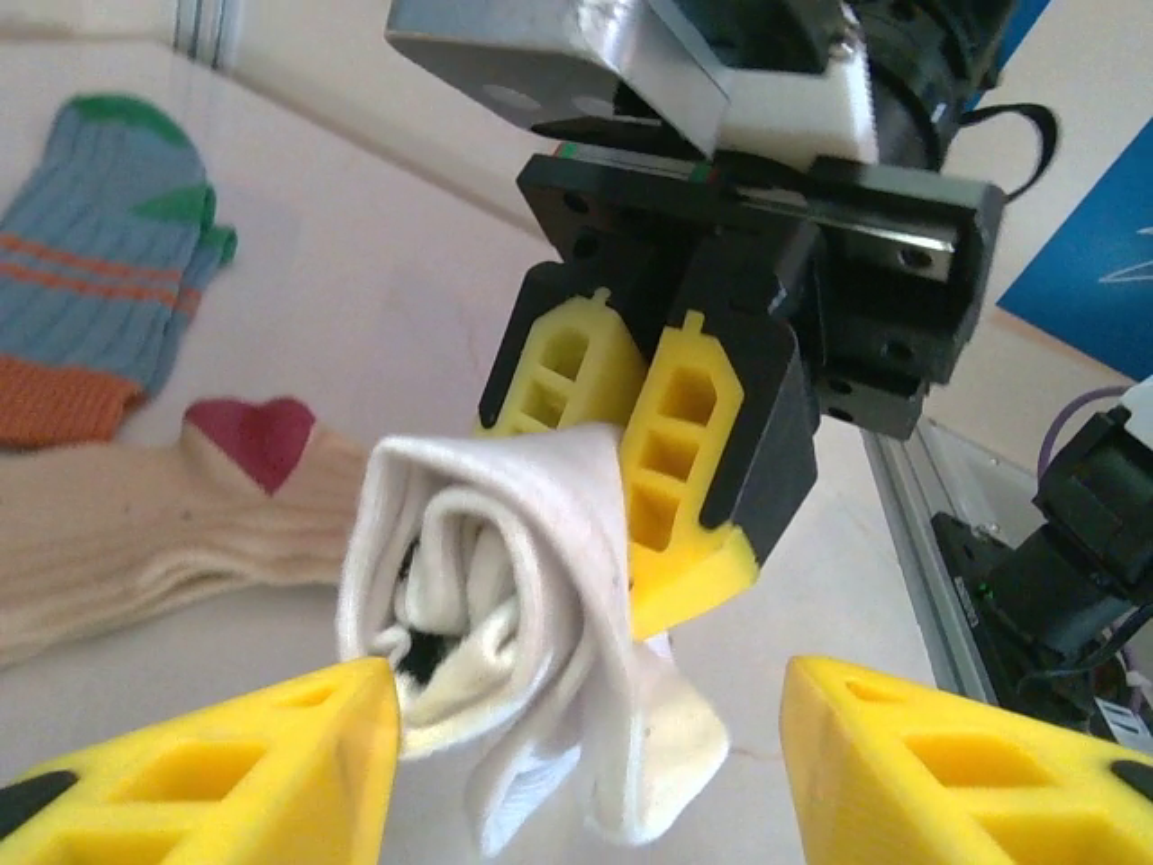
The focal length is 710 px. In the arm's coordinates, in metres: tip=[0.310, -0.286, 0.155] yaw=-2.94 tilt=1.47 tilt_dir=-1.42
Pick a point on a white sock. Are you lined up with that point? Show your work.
White sock: at (503, 631)
Where the gripper would land if lowered vertically: (544, 762)
Offset right in the picture ≈ -0.012 m
Offset up in the picture ≈ 0.005 m
Picture right, in the arm's axes = (cos(yaw), sin(yaw)) = (cos(-2.94), sin(-2.94)) = (-0.980, -0.200)
Picture up, in the arm's axes = (-sin(yaw), cos(yaw)) = (0.200, -0.980)
Move = offset right × picture right + offset up × picture up = -0.012 × (-0.980, -0.200) + 0.005 × (0.200, -0.980) = (0.013, -0.002) m
Goal = tip + move = (0.310, -0.286) + (0.013, -0.002) = (0.323, -0.288) m
Length of the move = √(0.013² + (-0.002)²) = 0.013 m
Lined up (within 0.02 m)? 0.013 < 0.02, so yes
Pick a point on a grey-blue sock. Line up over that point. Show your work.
Grey-blue sock: at (90, 254)
Where the gripper would land if lowered vertically: (544, 762)
Offset right in the picture ≈ -0.204 m
Offset up in the picture ≈ 0.262 m
Picture right, in the arm's axes = (cos(yaw), sin(yaw)) = (cos(-2.94), sin(-2.94)) = (-0.980, -0.200)
Picture up, in the arm's axes = (-sin(yaw), cos(yaw)) = (0.200, -0.980)
Move = offset right × picture right + offset up × picture up = -0.204 × (-0.980, -0.200) + 0.262 × (0.200, -0.980) = (0.252, -0.216) m
Goal = tip + move = (0.310, -0.286) + (0.252, -0.216) = (0.562, -0.502) m
Length of the move = √(0.252² + (-0.216)²) = 0.332 m
Lined up to begin with (within 0.02 m)? 0.332 ≥ 0.02, so no
